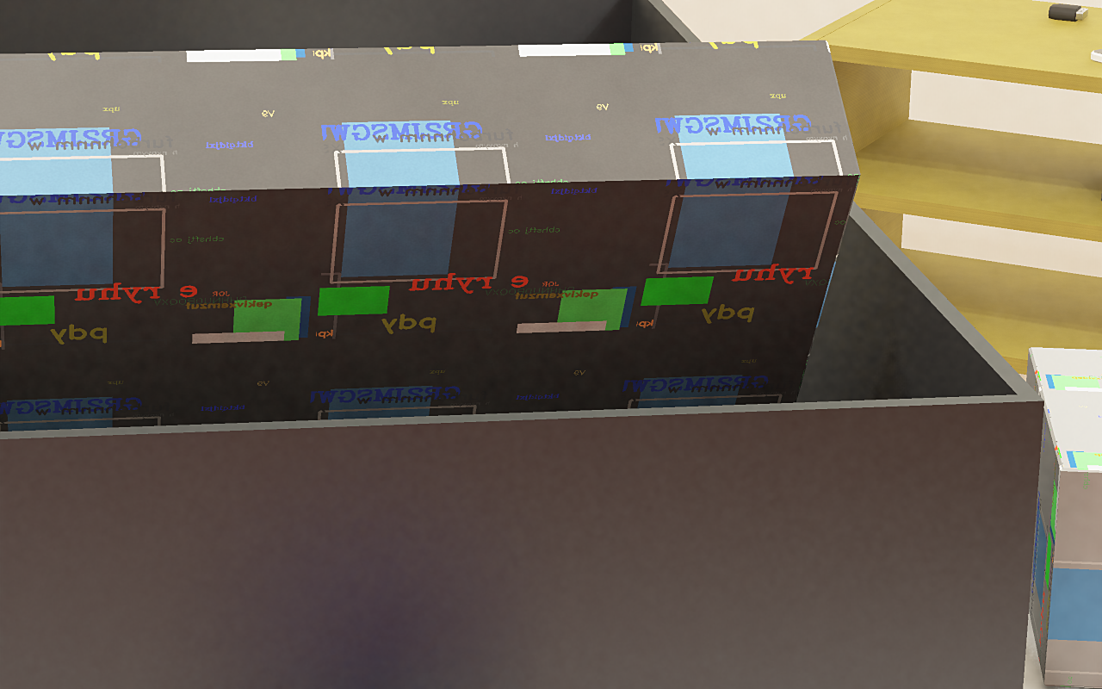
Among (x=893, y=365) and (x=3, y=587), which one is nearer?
(x=3, y=587)

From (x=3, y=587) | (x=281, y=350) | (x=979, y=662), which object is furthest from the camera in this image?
(x=281, y=350)

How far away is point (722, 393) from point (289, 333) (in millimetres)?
152

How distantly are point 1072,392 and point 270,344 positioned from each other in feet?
0.89

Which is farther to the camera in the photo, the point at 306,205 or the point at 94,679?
the point at 306,205

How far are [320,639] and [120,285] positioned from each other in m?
0.14

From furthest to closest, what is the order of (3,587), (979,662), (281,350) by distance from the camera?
(281,350) > (979,662) > (3,587)

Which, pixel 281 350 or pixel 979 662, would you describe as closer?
pixel 979 662

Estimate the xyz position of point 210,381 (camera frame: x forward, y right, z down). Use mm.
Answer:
(1015, -110, 12)

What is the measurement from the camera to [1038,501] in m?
1.05

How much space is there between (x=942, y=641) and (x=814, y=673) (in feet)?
0.13

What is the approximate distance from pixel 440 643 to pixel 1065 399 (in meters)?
0.26

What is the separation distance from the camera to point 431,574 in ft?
2.95

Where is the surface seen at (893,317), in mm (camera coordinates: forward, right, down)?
(1049, 114, -9)

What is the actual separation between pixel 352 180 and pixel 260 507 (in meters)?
0.12

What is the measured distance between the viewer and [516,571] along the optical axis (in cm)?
90.4

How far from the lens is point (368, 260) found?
977mm

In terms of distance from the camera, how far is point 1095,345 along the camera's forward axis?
2.91 meters

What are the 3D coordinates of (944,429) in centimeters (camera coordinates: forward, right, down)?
(91.3, 11.4, 2.5)

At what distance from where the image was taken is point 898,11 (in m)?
3.01

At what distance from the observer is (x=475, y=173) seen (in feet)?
3.14

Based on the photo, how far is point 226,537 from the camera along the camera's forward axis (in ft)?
2.91

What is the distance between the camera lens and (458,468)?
891mm
